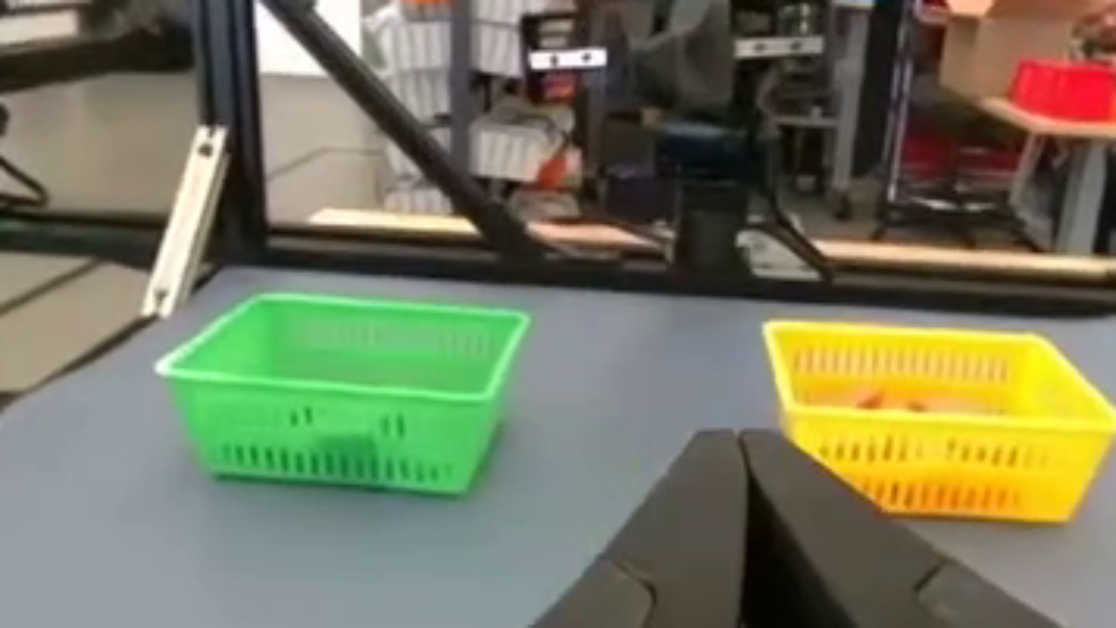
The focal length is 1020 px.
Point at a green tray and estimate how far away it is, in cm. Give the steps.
Location: (336, 388)
Edges: (163, 377), (502, 404)
Apparent span = √((502 − 163)² + (404 − 377)²) = 340 px
True span ≈ 14.7 cm
Depth = focal length × true span / apparent span = 1020 × 14.7 / 340 = 44.1 cm
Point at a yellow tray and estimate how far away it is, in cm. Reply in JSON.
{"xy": [995, 457], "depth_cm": 44.3}
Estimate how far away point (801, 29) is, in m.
0.586
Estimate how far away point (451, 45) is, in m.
2.806
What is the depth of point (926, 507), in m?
0.459
